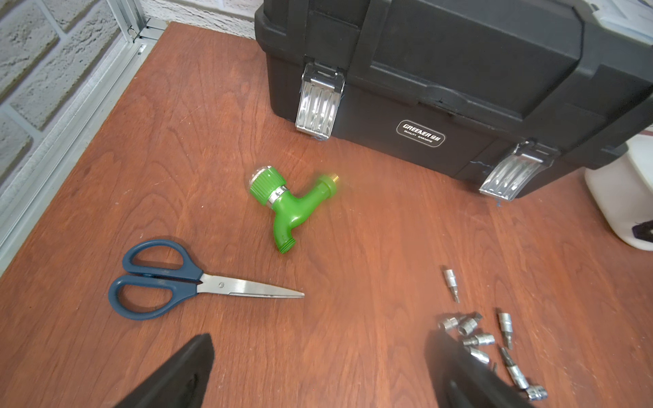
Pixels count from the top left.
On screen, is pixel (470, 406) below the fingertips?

yes

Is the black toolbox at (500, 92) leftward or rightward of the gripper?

right

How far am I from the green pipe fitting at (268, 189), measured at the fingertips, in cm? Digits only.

17.0

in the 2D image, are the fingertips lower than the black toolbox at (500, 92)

yes

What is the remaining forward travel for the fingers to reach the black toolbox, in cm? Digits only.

18.8

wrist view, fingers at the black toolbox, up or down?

up

